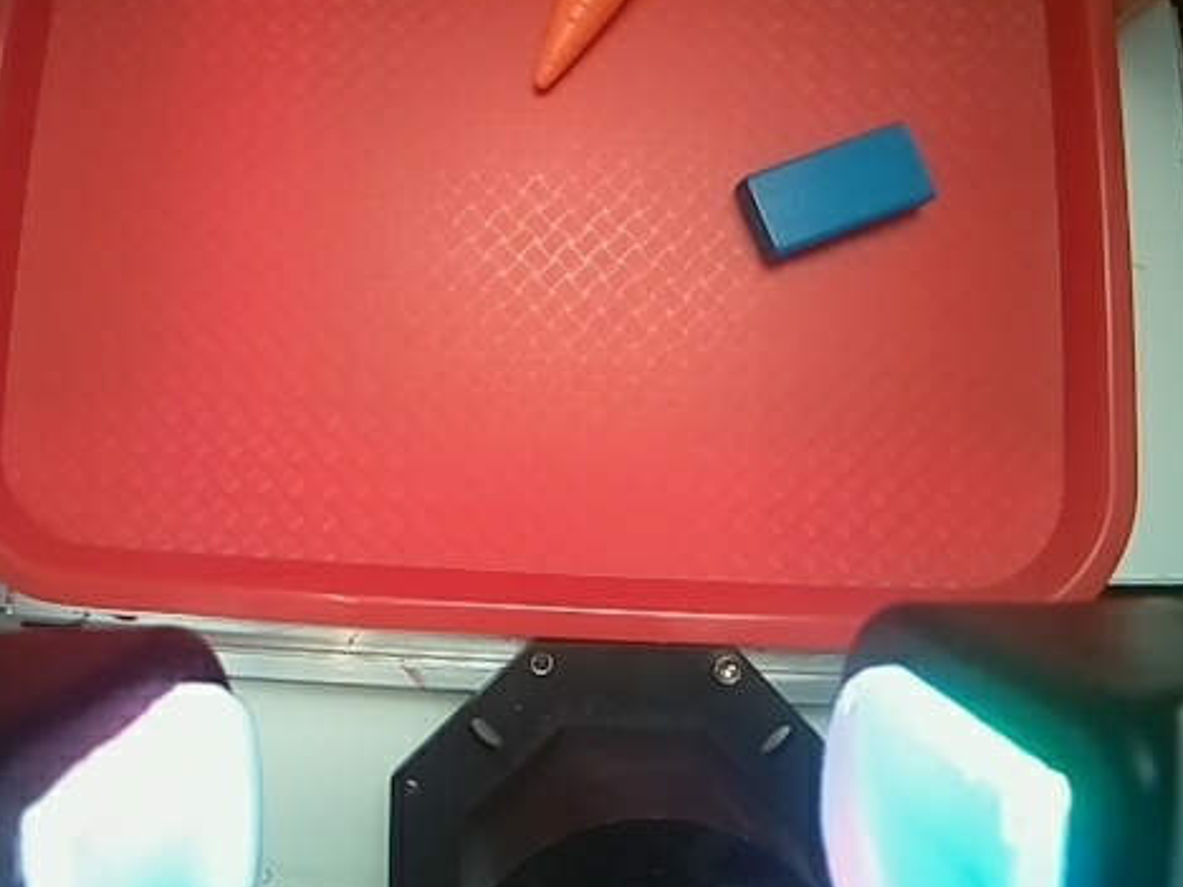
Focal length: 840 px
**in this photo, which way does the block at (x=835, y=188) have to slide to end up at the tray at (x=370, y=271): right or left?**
Left

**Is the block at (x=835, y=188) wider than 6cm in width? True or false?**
False

